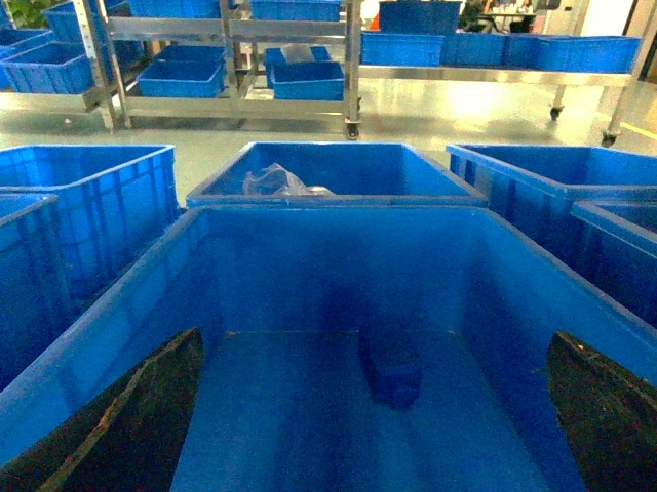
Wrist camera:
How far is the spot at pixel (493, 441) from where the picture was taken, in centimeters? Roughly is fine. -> 35cm
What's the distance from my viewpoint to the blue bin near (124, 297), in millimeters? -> 260mm
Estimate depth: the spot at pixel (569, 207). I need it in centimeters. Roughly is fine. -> 48cm
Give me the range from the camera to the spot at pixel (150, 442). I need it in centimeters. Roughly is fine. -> 8cm
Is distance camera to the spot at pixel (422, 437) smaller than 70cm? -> Yes
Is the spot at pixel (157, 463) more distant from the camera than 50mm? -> Yes
